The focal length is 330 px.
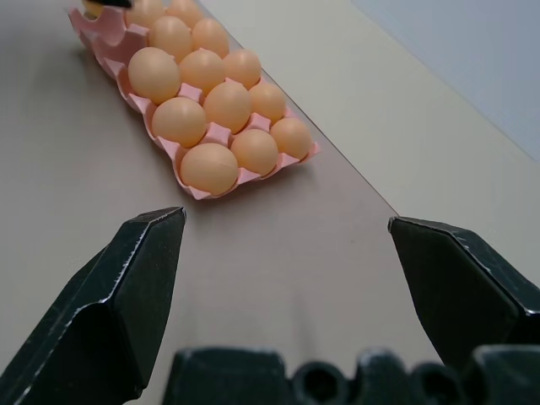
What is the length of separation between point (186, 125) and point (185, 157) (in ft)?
0.08

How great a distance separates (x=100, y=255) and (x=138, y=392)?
30 millimetres

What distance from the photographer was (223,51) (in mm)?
321

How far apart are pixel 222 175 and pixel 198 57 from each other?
120mm

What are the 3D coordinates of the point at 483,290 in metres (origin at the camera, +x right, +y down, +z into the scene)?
(0.042, 0.017, 0.063)

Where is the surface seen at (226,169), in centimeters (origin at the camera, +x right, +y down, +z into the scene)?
(-2.8, -2.4, 24.1)

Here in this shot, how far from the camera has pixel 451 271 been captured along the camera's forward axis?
2.83 inches

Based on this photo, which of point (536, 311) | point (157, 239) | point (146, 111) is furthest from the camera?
point (146, 111)

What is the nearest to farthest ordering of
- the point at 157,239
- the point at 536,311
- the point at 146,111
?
the point at 536,311 → the point at 157,239 → the point at 146,111

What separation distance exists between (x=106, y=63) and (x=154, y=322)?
281mm

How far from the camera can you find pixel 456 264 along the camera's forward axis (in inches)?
2.76

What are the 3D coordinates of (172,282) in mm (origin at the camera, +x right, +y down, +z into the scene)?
(-25, 22, 90)

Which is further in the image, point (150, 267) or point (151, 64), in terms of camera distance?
point (151, 64)

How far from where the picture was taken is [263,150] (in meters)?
0.26

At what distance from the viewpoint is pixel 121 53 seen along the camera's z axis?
0.959ft

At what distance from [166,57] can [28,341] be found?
0.870 ft

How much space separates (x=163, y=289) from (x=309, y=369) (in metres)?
0.04

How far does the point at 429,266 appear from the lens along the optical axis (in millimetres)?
80

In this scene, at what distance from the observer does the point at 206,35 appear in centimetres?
31.1

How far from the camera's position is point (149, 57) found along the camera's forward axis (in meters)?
0.26

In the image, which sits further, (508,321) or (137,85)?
(137,85)

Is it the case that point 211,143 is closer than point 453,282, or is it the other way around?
point 453,282

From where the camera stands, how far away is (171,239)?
0.298 ft
